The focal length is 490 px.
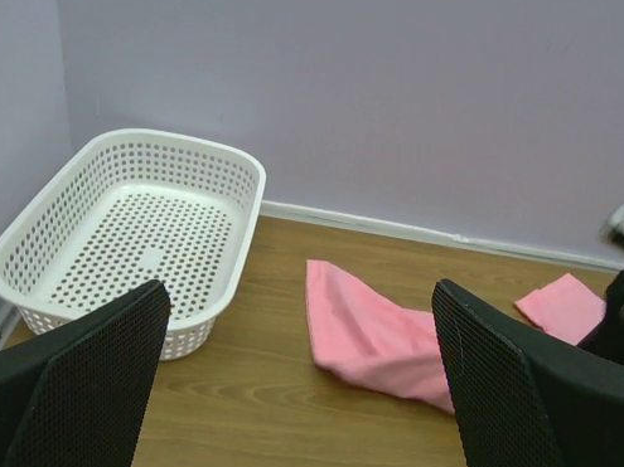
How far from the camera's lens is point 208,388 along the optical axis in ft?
1.650

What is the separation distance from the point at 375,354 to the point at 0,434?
1.759 feet

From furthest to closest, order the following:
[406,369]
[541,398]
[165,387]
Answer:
[406,369] > [165,387] > [541,398]

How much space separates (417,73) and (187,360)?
47.1 cm

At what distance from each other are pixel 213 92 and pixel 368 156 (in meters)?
0.245

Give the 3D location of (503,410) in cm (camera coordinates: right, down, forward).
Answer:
(3.8, 3.5, 9.6)

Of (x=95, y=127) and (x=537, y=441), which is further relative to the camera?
(x=95, y=127)

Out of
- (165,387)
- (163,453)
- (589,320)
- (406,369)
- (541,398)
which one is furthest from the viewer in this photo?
(589,320)

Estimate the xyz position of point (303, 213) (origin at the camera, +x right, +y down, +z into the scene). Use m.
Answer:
(-0.014, -0.032, 0.795)

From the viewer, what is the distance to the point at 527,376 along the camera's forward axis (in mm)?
84

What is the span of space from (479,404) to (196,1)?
2.071ft

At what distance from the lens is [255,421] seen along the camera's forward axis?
486mm

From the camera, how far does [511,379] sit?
9.2cm

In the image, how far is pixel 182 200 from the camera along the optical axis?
2.394 ft

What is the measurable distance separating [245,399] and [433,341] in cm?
25.0

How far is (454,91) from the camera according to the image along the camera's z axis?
0.683 m

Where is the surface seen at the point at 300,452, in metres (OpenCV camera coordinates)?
(-0.011, 0.209, 0.469)

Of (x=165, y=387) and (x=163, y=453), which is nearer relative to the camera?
(x=163, y=453)

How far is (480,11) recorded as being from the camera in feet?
2.027

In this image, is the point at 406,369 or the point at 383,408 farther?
the point at 406,369

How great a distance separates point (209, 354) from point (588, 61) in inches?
24.24

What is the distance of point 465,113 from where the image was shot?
0.703 metres

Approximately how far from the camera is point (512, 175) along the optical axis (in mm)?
764
